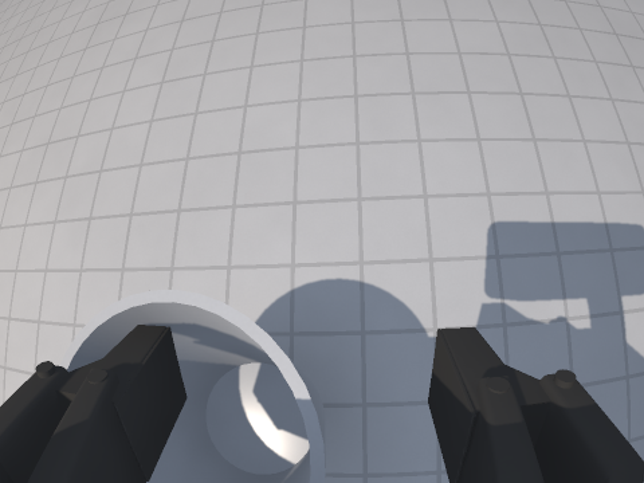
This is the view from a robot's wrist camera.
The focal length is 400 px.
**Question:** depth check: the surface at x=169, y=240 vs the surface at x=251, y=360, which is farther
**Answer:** surface at x=169, y=240

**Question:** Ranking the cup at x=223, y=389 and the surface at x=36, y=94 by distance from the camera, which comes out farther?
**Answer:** surface at x=36, y=94

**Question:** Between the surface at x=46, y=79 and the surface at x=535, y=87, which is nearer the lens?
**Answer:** surface at x=535, y=87

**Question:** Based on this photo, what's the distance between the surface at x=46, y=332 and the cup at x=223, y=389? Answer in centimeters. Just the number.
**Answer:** 11.2

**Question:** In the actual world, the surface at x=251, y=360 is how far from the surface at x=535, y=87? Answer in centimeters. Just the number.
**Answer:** 19.3

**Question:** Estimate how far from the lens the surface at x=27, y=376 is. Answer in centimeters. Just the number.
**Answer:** 17.4

